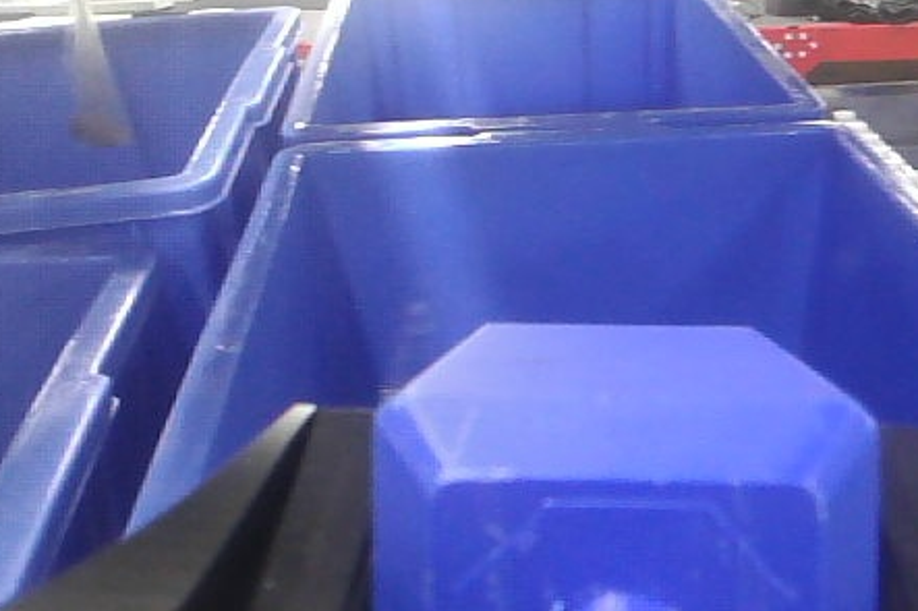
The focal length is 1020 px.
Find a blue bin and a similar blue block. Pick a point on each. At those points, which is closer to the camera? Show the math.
Blue bin: pixel (465, 48), depth ≈ 107.0 cm
Similar blue block: pixel (626, 514), depth ≈ 7.8 cm
Depths: 7.8 < 107.0
Answer: similar blue block
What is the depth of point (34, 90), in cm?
86.4
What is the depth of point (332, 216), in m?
0.611
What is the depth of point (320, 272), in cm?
57.1
